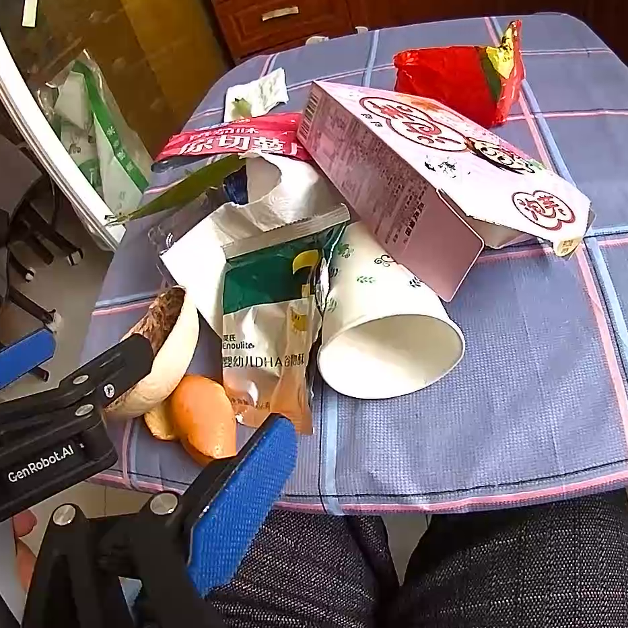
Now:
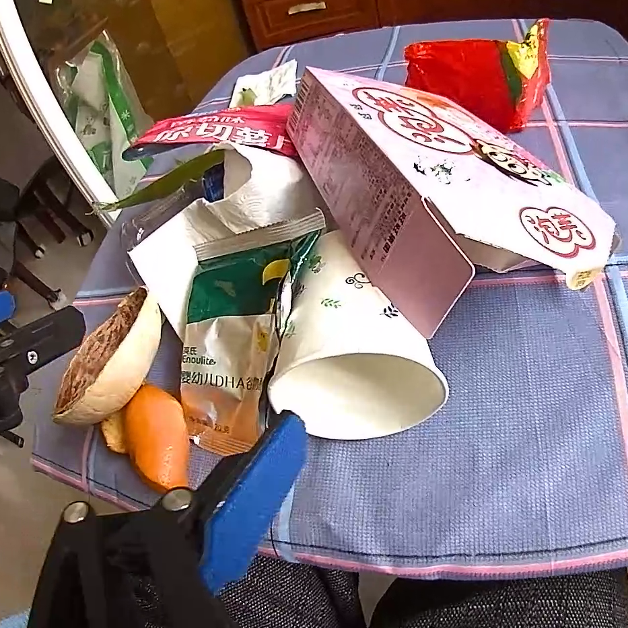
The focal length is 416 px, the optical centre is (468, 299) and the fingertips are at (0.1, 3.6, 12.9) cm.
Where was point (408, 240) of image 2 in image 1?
[427, 224]
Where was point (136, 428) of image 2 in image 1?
[182, 414]
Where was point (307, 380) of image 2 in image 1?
[348, 347]
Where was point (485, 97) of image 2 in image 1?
[469, 97]
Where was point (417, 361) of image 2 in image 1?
[443, 320]
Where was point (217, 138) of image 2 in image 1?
[240, 148]
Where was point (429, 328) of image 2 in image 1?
[448, 294]
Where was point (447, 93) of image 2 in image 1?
[434, 95]
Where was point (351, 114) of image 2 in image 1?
[364, 123]
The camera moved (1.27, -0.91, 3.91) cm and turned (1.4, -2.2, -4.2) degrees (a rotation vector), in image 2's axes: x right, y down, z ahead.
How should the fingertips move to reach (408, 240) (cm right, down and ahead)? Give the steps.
In image 1: (427, 224)
Lens distortion: small
Corrected for the turn = (427, 224) rotated by (-1.4, 2.2, 4.2) degrees = (448, 232)
Disparity in x = 448 - 408 = 40 px
Pixels from centre = 448 - 468 = -20 px
Depth = (focal length * move right - pixels from centre * move ahead) / disparity = (416 * 1.27 - (-20) * 3.91) / 40 = (528.32 - (-78.2)) / 40 = 606.52 / 40 = 15.2 cm
Right of the camera = (x - centre x) * depth / focal length = (408 - 468) * 15.2 / 416 = -2.2 cm
Down from the camera = (y - centre y) * depth / focal length = (240 - 299) * 15.2 / 416 = -2.2 cm
Offset = (right, down, depth) - fingertips = (-2.2, -2.2, 15.2) - (0.1, 3.6, 12.9) = (-2.3, -5.8, 2.3) cm
If I closed now, would that point be between the fingertips? no
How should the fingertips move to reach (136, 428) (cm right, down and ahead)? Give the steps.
In image 1: (182, 414)
Lens distortion: too large to triangulate
Estimated depth: about 15.4 cm
Right of the camera: about -17.0 cm
Down from the camera: about 6.6 cm
Offset = (right, down, depth) - fingertips = (-17.0, 6.6, 15.4) - (0.1, 3.6, 12.9) = (-17.1, 3.0, 2.5) cm
If I closed now, would that point be between the fingertips? no
